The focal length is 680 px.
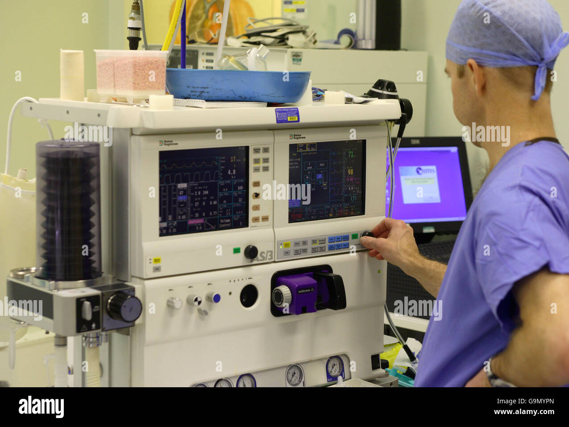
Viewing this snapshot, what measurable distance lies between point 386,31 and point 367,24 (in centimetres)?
12

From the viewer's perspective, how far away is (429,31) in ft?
10.9

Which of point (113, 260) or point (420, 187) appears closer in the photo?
point (113, 260)

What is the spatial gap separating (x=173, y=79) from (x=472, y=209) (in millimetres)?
602

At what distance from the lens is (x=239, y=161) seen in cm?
127

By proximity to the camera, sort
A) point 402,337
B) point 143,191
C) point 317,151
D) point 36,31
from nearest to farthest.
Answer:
1. point 143,191
2. point 317,151
3. point 402,337
4. point 36,31

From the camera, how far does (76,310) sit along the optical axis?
1098mm

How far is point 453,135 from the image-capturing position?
327 cm

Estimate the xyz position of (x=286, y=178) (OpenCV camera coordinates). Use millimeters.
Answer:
(4, -69, 1335)

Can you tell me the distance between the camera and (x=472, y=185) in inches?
125

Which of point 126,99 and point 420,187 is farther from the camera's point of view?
point 420,187

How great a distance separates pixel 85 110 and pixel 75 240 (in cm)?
24

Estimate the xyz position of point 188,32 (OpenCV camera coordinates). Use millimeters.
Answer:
(-396, -747, 2802)

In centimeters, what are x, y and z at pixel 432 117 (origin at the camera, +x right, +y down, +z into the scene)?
(73, -48, 335)

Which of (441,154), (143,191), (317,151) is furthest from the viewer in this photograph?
(441,154)

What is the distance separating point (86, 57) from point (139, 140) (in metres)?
1.75

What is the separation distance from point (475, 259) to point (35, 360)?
6.21 ft

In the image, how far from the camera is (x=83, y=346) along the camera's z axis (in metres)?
1.23

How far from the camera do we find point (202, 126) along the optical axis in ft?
3.87

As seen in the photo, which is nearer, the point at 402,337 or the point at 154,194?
the point at 154,194

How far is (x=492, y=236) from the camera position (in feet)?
3.21

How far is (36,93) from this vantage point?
2579 mm

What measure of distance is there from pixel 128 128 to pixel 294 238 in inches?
15.6
